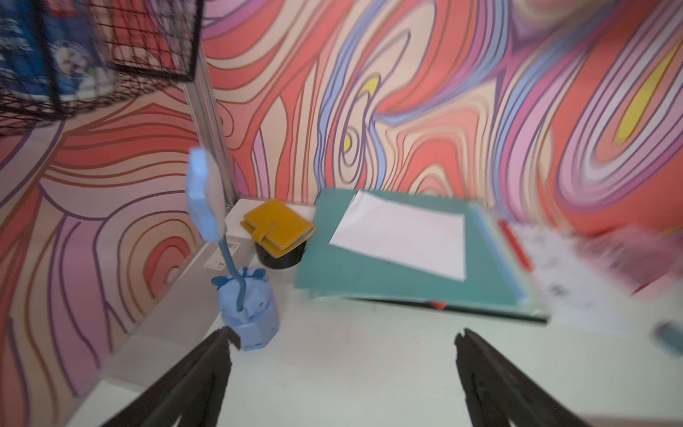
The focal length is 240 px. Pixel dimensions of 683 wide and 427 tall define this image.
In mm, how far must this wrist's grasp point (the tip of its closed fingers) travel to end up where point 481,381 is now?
49

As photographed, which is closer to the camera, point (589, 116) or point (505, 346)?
point (505, 346)

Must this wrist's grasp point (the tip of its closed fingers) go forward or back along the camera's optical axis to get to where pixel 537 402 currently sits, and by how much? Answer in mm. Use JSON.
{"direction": "back", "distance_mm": 35}

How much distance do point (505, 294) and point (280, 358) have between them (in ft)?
1.025

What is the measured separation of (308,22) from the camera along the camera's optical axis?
38.4 centimetres

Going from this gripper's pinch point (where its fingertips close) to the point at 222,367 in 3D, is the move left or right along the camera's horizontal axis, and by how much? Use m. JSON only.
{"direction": "left", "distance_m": 0.046}

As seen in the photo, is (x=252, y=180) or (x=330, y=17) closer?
(x=330, y=17)

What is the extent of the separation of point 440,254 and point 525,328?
0.466 ft

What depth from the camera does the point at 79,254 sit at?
28.8cm

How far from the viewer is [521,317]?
1.120 ft

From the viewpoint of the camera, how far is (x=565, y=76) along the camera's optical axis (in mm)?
384

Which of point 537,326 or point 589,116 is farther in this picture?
point 589,116

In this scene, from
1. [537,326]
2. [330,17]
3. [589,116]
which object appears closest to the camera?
[537,326]

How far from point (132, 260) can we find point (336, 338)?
0.320 meters

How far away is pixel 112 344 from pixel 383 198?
0.488m

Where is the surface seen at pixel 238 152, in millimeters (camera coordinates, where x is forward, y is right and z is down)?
(512, -221, -116)

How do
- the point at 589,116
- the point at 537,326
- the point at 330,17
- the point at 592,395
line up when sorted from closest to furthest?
the point at 592,395, the point at 537,326, the point at 330,17, the point at 589,116

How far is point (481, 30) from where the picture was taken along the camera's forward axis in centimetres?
36.8

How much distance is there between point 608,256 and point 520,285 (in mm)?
241

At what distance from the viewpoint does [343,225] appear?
0.434 m

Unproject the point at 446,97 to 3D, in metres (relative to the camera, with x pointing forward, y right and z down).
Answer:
(0.419, 0.184, -0.185)

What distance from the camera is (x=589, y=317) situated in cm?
35.1

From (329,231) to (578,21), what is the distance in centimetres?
47.7

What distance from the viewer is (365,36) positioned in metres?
0.387

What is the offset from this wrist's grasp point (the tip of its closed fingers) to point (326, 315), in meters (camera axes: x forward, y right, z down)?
(0.244, -0.022, 0.090)

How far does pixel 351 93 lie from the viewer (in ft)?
1.414

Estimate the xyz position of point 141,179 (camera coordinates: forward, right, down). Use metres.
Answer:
(0.356, -0.299, -0.043)
